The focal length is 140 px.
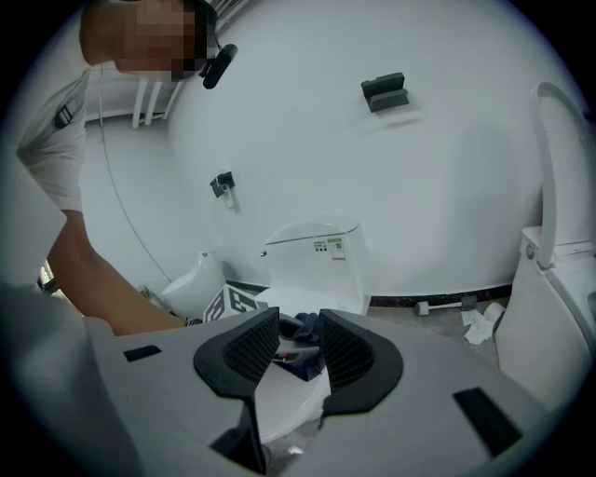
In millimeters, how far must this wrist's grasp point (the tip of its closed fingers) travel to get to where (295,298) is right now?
424

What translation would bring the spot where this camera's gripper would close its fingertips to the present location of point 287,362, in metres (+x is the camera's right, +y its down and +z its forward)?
(-0.015, 0.159, 0.092)

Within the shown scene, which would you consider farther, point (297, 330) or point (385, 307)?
point (385, 307)

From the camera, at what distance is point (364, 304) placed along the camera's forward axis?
15.76 inches

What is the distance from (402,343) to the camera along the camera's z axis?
0.052 meters

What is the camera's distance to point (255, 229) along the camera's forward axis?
3.354 ft

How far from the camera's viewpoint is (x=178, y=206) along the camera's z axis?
1.388 metres

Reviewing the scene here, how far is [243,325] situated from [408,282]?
839 millimetres

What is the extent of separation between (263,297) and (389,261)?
24.49 inches

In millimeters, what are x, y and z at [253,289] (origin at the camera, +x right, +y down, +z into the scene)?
(-484, 507, 1390)

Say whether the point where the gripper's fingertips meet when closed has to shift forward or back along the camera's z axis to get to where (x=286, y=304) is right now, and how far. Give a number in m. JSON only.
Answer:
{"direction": "forward", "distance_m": 0.373}

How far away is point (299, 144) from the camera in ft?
2.046

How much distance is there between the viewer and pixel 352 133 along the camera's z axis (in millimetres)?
497

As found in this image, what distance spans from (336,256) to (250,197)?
761 millimetres

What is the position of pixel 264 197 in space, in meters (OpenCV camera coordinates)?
(-0.223, -0.280, 0.859)

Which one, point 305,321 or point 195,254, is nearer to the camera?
point 305,321

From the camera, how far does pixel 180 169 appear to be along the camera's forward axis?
50.82 inches

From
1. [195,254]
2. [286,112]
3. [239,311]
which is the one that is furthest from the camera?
[195,254]

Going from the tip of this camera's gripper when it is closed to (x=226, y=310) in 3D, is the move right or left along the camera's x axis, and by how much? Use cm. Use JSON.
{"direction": "left", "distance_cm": 7.8}

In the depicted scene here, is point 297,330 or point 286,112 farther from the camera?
point 286,112

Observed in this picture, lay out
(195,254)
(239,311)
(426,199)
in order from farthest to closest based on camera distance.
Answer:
(195,254)
(426,199)
(239,311)

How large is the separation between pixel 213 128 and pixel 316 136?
886 mm

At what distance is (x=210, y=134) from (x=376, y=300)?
1.692 meters

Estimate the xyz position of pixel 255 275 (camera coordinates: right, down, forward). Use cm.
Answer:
(-42.2, 32.8, 128.3)

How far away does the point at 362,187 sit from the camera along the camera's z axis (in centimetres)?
57.4

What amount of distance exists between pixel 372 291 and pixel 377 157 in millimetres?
702

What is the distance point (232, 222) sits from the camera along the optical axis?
3.709 ft
